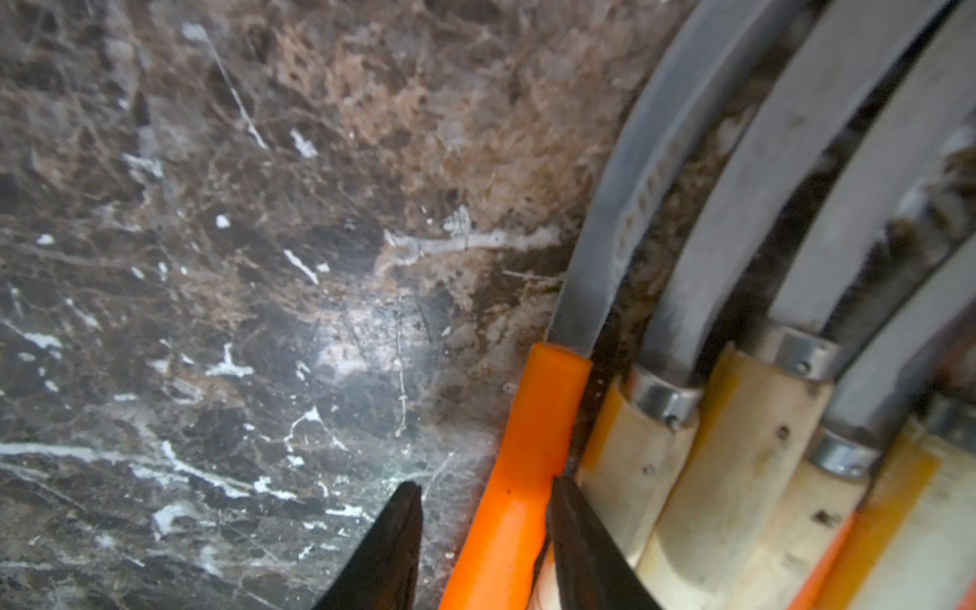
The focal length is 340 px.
Q1. Suppose someone rolled the wooden handle at (x=760, y=405) directly at the outermost orange handle at (x=489, y=583). Would it head toward the right or left of the photo? Answer in JSON.
A1. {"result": "left"}

Q2. Which side should I shove the wooden handle at (x=760, y=405) from, left or right, so it slides out of the frame across the closer side edge? Answer in JSON.
A2. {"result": "left"}

